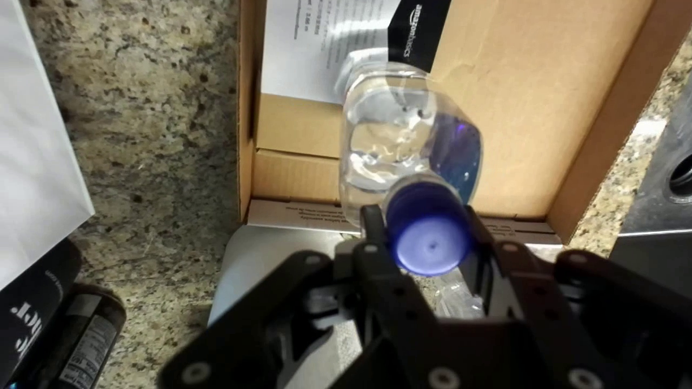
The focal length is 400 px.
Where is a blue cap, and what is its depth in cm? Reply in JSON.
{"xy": [431, 246], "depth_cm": 14.3}
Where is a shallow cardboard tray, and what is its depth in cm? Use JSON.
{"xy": [611, 129], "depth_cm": 35.7}
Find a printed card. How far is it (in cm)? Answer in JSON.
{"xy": [324, 60], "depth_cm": 29.2}
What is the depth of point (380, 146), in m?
0.191
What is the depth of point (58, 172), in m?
0.259
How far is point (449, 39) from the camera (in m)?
0.297
